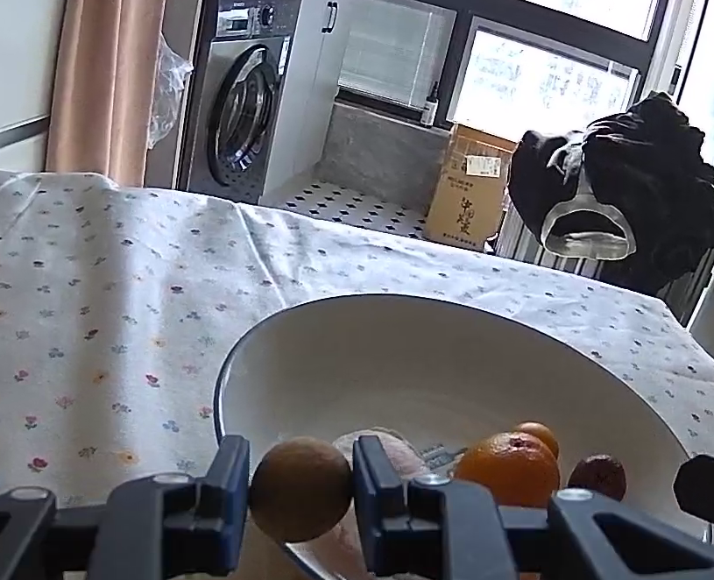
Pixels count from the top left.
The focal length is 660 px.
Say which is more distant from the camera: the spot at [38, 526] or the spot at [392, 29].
spot at [392, 29]
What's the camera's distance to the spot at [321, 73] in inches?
95.8
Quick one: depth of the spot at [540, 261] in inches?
49.6
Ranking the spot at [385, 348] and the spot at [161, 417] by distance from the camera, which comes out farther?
spot at [385, 348]
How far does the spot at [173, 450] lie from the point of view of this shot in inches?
9.7
